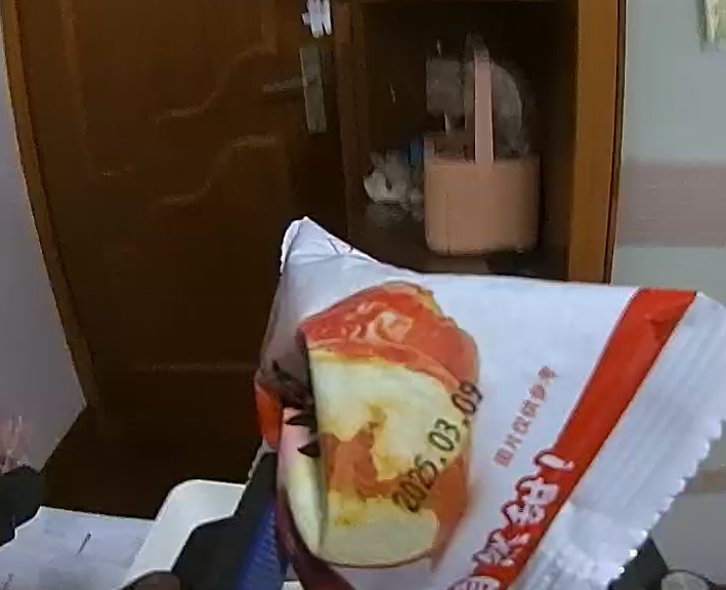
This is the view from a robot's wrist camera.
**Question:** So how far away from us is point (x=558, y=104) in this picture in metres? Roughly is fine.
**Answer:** 0.7 m

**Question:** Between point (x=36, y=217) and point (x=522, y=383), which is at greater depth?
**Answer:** point (x=36, y=217)

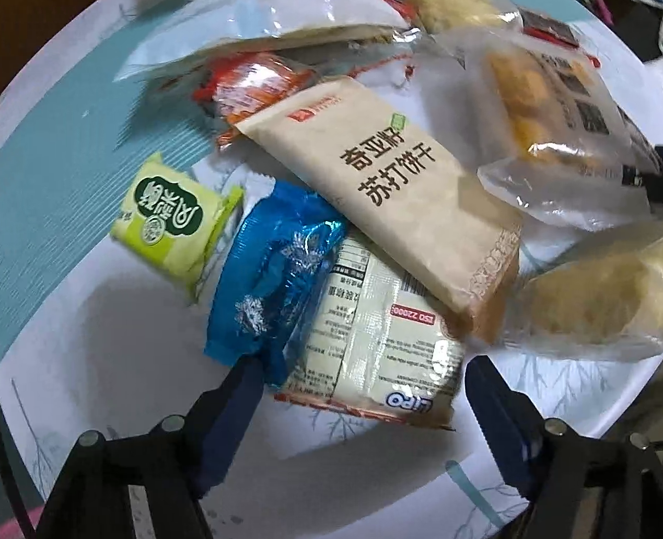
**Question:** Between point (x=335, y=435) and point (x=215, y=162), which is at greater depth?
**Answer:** point (x=215, y=162)

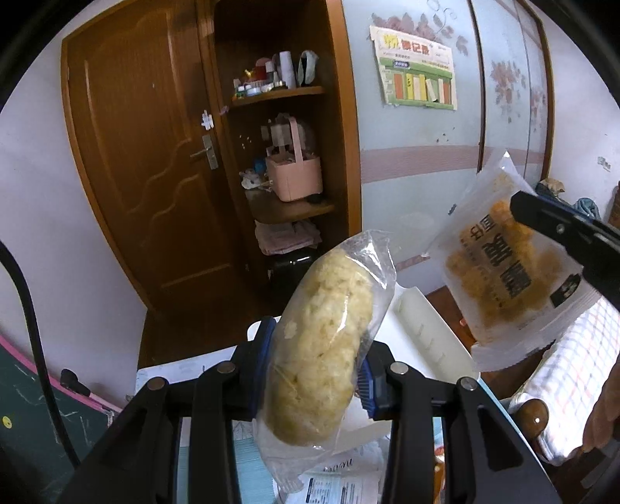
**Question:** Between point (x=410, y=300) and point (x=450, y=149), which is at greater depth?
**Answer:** point (x=450, y=149)

